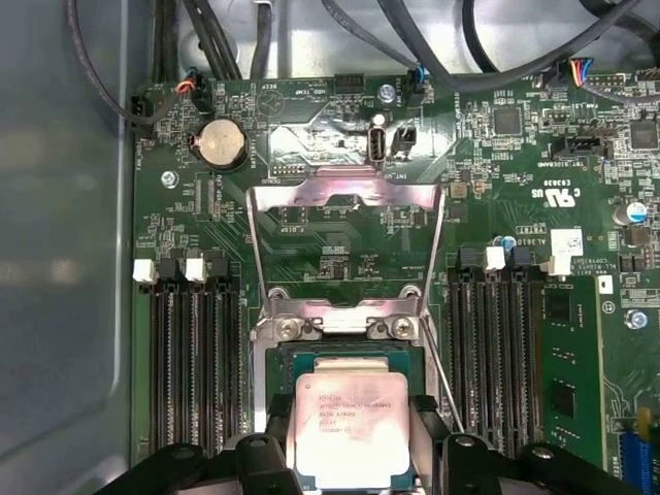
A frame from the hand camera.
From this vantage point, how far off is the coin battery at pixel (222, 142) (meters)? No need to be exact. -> 0.17 m
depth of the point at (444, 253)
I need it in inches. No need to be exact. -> 7 in
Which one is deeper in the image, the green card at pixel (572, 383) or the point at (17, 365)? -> The green card at pixel (572, 383)
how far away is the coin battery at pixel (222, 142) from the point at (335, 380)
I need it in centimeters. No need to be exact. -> 11 cm
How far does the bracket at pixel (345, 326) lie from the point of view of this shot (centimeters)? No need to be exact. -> 17 cm
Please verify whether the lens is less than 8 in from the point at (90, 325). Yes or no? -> Yes
